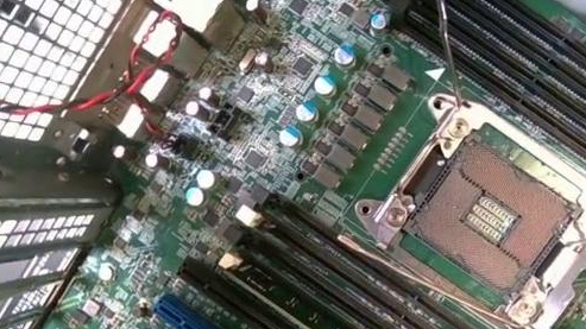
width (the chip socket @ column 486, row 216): 6 centimetres
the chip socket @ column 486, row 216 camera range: 21 centimetres
